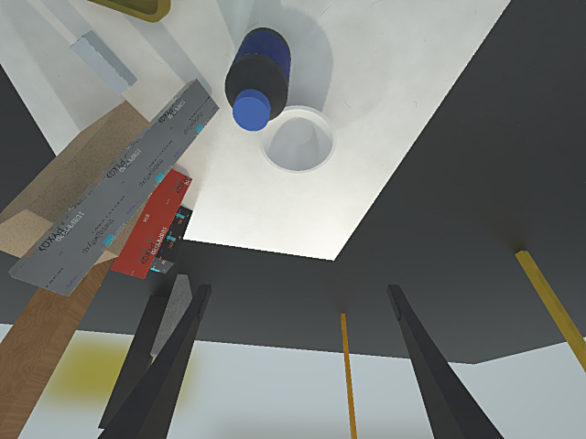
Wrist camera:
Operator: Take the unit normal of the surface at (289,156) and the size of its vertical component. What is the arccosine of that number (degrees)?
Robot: 47
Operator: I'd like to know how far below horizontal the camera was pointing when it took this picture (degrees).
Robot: 39
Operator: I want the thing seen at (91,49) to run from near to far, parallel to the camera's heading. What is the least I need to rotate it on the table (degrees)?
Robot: 29
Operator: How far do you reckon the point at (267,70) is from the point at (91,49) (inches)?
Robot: 8.1
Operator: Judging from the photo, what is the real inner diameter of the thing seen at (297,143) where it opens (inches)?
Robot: 3.6
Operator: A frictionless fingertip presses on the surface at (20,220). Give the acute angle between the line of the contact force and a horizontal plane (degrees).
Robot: 90
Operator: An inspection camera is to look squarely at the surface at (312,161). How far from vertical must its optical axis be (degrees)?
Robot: 52
